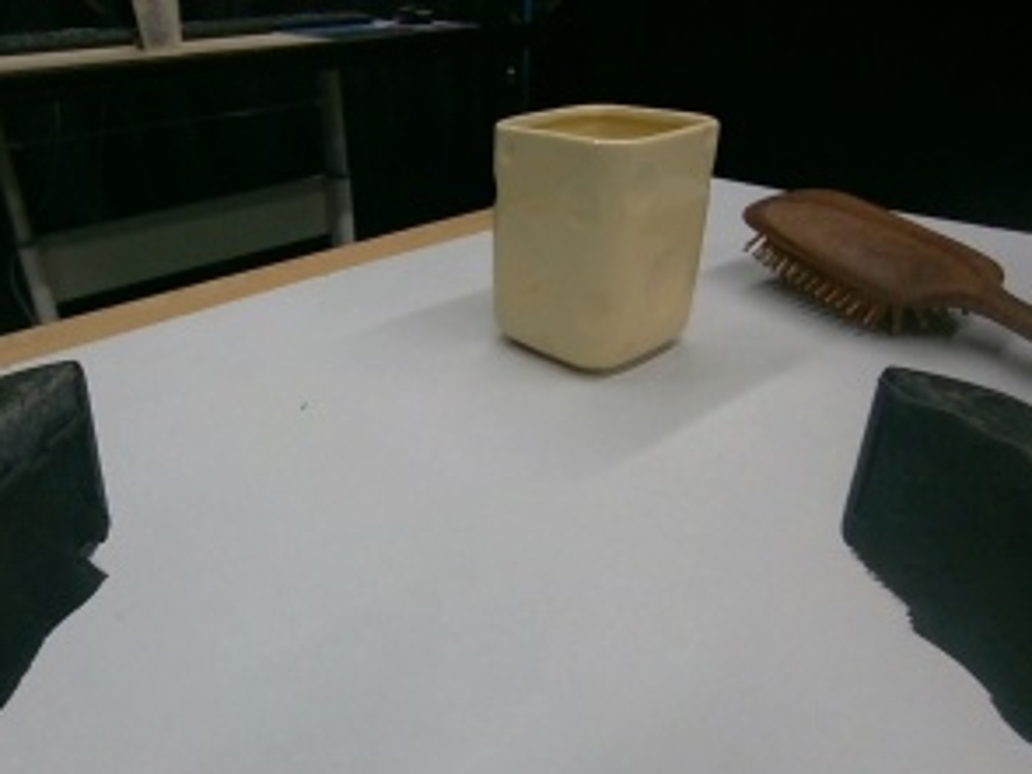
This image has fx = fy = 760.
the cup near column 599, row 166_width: 0.10m
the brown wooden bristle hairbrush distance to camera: 0.39m
